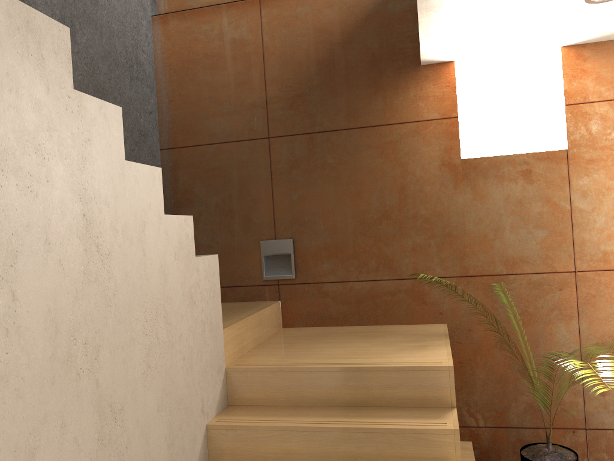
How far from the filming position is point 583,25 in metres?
2.78

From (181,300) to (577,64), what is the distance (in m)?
2.60

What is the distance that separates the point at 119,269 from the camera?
68.1 inches

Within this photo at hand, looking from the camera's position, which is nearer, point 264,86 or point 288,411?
point 288,411

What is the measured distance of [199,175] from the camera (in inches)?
143

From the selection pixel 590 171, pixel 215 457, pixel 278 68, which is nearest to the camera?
pixel 215 457

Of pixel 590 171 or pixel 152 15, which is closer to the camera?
pixel 590 171

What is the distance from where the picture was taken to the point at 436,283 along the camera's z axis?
2950 millimetres

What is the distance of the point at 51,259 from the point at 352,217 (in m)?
2.20

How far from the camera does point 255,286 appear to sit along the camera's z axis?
354 cm

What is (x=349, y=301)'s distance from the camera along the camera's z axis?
3.40 metres

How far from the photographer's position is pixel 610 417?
10.1 ft

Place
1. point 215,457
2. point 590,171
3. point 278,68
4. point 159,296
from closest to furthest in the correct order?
point 159,296 < point 215,457 < point 590,171 < point 278,68

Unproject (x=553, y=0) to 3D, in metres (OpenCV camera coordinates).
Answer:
(1.13, -1.05, 2.44)

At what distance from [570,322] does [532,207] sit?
2.30 feet

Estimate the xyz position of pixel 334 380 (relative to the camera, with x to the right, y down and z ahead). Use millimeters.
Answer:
(124, 679, 2413)

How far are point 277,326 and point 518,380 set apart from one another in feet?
4.91

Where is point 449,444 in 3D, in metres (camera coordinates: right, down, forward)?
(0.55, 0.83, 2.06)

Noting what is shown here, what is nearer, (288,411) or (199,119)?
(288,411)

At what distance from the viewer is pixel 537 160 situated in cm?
314

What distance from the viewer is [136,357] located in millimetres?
1795

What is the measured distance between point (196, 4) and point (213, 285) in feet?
7.41

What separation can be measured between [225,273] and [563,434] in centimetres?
230
